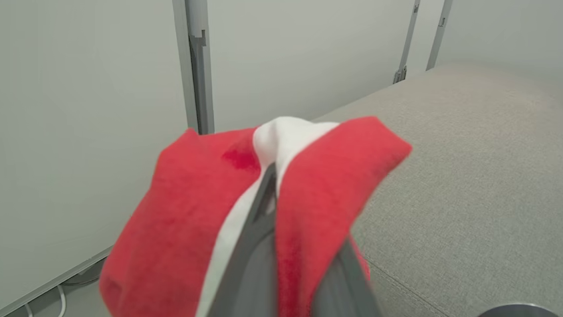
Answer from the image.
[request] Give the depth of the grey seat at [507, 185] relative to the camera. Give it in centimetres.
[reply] Roughly 47.2 cm from the viewpoint.
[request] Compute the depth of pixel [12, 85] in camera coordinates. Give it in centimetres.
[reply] I'd say 49.0 cm.
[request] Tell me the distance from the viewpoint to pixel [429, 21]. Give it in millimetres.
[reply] Pixel [429, 21] sits about 1360 mm away.
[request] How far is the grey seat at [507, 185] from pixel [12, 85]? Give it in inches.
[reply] I get 30.0 in.
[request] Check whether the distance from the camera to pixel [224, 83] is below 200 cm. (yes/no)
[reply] yes
